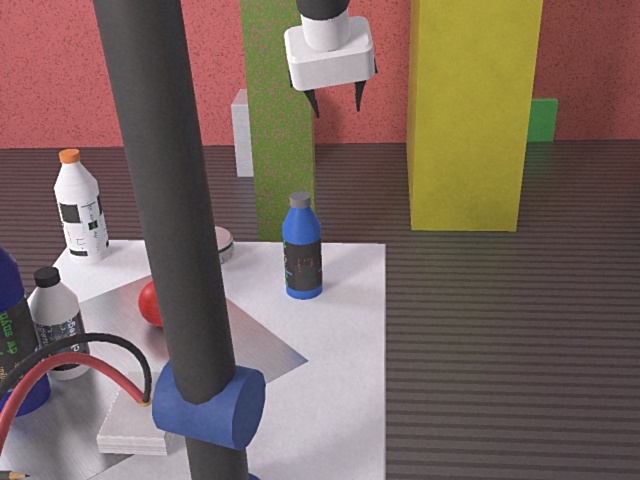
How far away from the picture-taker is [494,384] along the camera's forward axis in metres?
1.99

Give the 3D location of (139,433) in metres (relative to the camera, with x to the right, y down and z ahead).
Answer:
(-0.204, 0.218, 0.830)

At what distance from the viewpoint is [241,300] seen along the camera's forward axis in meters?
1.11

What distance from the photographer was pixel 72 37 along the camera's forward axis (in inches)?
130.53

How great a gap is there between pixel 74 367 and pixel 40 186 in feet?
8.02

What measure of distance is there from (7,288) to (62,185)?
14.05 inches

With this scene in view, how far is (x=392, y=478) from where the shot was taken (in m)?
1.72

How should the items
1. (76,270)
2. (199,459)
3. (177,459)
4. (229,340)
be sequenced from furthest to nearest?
(76,270) → (177,459) → (199,459) → (229,340)

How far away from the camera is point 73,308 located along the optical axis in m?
0.93

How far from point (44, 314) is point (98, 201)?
12.63 inches

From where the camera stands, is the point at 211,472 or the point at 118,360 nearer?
the point at 211,472

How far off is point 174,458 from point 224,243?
431 mm

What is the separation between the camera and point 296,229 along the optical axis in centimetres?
104.9

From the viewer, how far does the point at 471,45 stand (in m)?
2.40

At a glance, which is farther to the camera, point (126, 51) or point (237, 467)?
point (237, 467)

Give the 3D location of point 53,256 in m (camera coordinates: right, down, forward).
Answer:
(-0.965, 0.060, 2.663)

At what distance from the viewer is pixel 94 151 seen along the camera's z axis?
3.52 meters

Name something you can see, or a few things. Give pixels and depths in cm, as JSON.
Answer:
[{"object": "bottle", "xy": [57, 319], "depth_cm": 91.2}]
